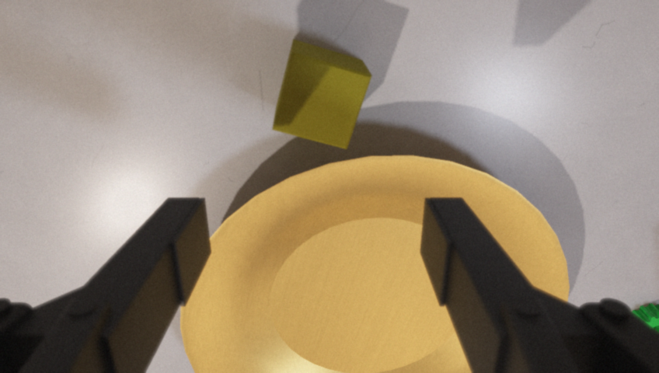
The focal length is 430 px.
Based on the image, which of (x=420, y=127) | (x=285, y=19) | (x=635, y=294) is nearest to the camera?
(x=285, y=19)

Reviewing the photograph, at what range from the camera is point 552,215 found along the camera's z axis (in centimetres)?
21.6

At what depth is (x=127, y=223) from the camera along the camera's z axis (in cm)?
20.4

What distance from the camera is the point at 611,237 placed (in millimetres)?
225

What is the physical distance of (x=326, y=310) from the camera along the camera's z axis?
0.23 meters

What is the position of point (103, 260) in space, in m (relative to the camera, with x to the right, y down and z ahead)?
(-0.111, 0.036, 0.213)

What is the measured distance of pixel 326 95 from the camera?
15.2 centimetres

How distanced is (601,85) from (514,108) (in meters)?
0.04

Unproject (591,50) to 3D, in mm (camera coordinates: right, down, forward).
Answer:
(108, -56, 179)

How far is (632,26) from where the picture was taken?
0.577 feet

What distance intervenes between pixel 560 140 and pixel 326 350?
163 millimetres

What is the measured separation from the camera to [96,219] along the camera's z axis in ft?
0.66

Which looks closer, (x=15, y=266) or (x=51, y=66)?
(x=51, y=66)

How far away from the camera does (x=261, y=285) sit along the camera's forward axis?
217 millimetres

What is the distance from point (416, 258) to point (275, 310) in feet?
0.26

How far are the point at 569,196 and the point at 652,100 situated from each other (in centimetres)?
5.4

